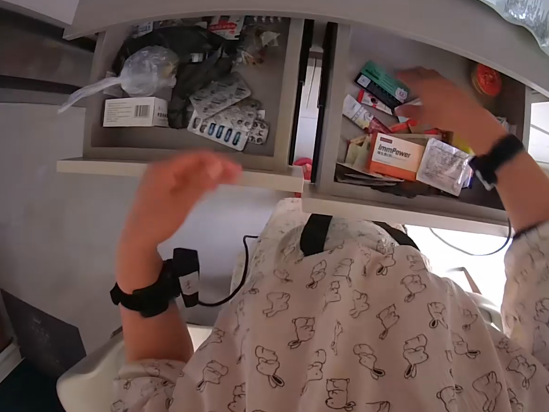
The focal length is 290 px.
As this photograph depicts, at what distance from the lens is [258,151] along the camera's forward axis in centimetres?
44.4

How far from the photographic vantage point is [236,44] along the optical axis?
0.400 m

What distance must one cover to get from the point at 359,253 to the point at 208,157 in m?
0.174

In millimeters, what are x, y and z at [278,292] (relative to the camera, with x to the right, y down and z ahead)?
(3, 80, 258)

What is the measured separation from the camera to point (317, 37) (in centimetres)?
43.3

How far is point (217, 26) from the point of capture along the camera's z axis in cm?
38.9

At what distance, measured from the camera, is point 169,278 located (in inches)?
11.41

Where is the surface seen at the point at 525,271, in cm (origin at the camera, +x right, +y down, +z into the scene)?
(26.7, 6.7, 21.2)

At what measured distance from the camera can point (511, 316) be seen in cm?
20.6

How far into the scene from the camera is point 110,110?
39.1cm

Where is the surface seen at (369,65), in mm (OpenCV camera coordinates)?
(148, -228, 403)

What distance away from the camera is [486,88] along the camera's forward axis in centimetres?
36.8

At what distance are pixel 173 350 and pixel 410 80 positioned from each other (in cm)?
47.7

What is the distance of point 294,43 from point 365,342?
1.154 ft

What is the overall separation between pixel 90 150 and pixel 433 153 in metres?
0.528

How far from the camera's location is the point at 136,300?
269 mm

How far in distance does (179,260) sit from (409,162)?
342mm
